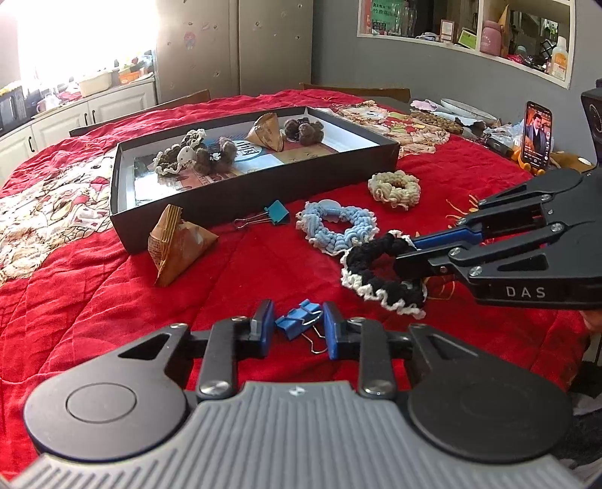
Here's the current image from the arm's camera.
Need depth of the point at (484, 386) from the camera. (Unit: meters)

About 0.05 meters.

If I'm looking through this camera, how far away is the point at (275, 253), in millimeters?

About 219 millimeters.

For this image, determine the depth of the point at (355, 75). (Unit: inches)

About 52 inches.

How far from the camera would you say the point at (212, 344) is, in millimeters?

About 82 millimeters.

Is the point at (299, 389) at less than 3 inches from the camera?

Yes.

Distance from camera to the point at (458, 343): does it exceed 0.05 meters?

Yes.

